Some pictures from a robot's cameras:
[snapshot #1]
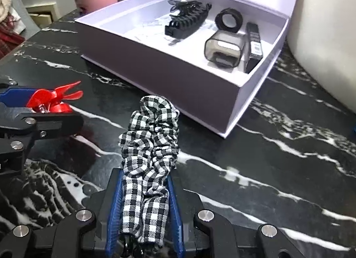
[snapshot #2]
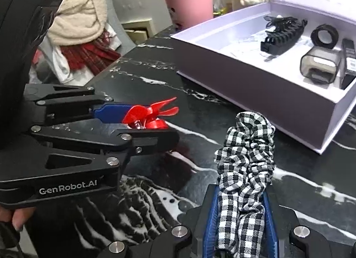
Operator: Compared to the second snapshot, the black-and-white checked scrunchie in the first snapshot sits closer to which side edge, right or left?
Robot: Left
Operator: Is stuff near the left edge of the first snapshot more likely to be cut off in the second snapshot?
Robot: No
